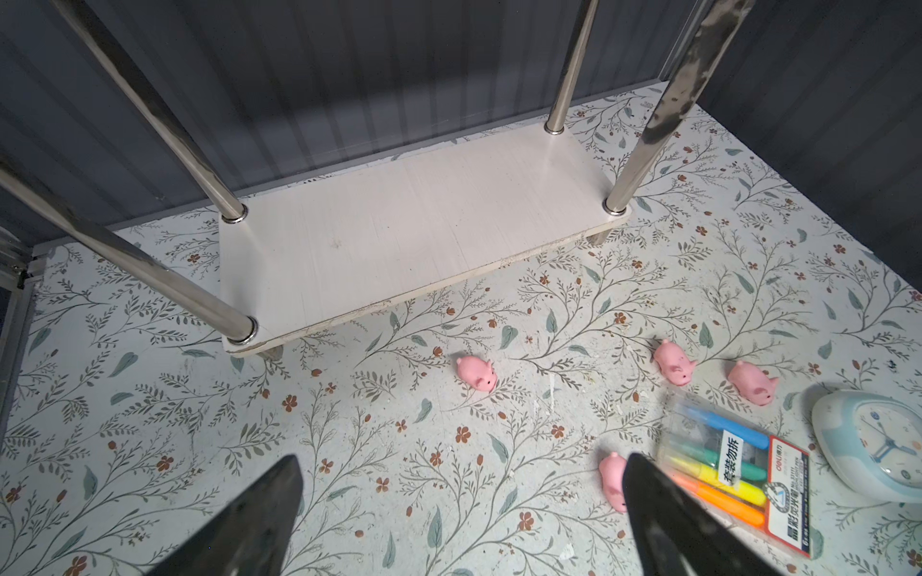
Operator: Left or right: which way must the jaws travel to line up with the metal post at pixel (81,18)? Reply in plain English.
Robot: Confirmed: left.
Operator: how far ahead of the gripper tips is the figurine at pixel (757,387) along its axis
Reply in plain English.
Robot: 21.0cm.
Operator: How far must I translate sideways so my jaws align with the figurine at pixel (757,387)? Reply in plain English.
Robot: 33.3cm right, approximately.
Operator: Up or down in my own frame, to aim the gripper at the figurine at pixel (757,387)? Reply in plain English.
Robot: The gripper should go down.
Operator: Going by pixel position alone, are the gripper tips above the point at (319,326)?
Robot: No.
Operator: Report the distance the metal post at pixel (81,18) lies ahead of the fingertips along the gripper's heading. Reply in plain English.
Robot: 23.6cm along the approach axis.
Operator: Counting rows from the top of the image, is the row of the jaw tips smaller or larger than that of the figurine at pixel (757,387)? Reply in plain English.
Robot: The row number is larger for the jaw tips.
